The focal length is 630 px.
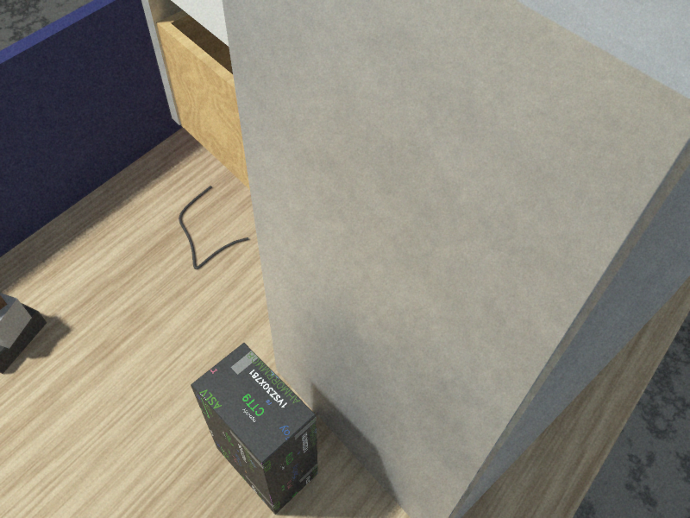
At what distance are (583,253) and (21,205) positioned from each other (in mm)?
781

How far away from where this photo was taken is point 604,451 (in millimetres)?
718

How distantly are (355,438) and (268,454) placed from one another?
15.1cm

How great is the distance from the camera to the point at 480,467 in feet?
1.51

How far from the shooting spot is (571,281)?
270mm

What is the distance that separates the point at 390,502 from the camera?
26.80 inches

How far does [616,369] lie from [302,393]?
1.263ft

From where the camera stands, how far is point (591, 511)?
156.1 centimetres

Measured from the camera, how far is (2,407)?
0.73 meters

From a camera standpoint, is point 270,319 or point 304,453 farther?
point 270,319

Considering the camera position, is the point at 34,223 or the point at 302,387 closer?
the point at 302,387

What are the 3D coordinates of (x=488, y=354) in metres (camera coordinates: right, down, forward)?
(0.081, 0.054, 0.357)

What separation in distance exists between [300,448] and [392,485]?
0.13 metres

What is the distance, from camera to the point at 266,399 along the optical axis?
0.56m

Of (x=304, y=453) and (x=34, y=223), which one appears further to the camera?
(x=34, y=223)

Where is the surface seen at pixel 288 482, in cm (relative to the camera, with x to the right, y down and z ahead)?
(-5.6, 22.1, 62.8)

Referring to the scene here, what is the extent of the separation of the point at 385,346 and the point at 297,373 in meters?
0.25

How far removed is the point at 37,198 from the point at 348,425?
1.714 feet

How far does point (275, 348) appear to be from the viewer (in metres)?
0.71

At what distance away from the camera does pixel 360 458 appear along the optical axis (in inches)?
27.41

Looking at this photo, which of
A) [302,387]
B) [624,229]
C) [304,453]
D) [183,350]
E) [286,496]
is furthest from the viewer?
[183,350]

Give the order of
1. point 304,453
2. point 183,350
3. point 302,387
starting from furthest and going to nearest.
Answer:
point 183,350, point 302,387, point 304,453

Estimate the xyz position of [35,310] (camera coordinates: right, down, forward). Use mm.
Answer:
(-376, 62, 771)
